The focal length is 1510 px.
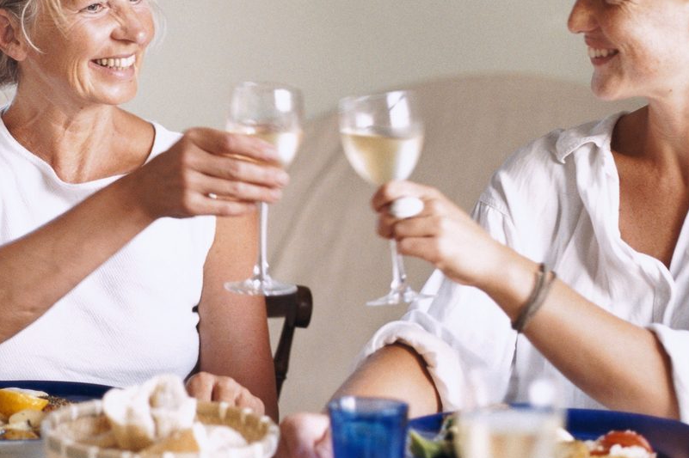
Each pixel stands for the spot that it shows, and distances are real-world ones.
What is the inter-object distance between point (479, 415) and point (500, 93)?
2.68m

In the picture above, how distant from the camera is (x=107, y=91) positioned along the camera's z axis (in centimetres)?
195

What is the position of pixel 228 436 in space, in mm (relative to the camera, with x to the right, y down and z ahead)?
(-91, 162, 1191)

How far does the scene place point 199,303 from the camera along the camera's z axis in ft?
6.76

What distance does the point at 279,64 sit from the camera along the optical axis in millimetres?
3777

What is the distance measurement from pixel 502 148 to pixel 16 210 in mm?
1628

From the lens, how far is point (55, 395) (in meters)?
1.54

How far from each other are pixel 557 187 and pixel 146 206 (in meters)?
0.57

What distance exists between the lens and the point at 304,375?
3.29 meters

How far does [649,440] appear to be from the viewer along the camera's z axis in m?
1.34

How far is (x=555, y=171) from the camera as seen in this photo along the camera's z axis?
190cm

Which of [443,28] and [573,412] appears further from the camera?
[443,28]

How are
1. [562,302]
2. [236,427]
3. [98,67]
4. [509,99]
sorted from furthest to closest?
[509,99] → [98,67] → [562,302] → [236,427]

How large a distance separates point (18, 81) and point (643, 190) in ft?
2.84

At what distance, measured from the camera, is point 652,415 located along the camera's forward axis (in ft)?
4.91

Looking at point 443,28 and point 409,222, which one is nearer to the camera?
point 409,222

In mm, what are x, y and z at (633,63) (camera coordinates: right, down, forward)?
(344, -198, 1800)

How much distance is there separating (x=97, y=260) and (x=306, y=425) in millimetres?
465

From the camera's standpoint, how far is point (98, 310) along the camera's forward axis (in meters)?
2.00

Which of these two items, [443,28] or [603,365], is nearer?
[603,365]

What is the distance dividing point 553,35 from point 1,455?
2477 mm

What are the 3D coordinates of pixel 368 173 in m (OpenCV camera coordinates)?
(0.02, -0.05, 1.40)

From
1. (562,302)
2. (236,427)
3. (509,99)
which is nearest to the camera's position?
(236,427)
